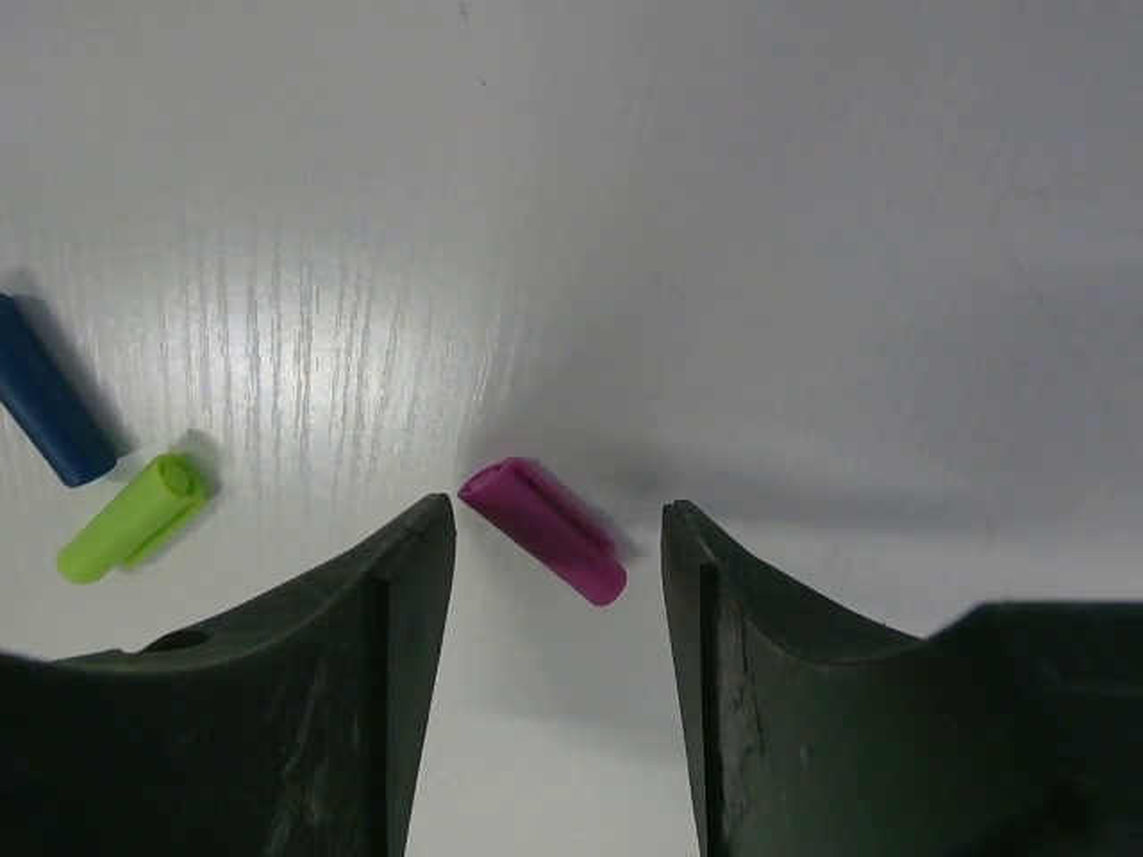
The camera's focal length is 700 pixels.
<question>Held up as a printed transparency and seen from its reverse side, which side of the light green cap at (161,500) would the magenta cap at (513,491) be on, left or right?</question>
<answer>left</answer>
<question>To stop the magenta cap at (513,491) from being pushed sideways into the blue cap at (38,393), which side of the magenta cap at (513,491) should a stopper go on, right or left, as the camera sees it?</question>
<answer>left</answer>
